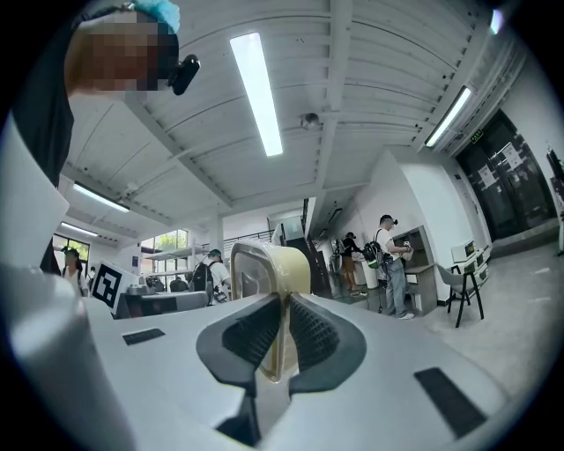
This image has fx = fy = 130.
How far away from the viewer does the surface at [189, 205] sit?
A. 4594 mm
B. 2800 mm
B
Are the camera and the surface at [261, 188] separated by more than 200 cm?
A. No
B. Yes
B
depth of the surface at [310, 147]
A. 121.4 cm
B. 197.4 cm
B
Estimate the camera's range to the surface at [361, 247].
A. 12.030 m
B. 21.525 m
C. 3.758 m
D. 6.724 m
C
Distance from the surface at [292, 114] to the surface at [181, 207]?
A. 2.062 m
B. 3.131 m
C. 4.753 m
B
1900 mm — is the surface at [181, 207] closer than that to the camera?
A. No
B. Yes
A
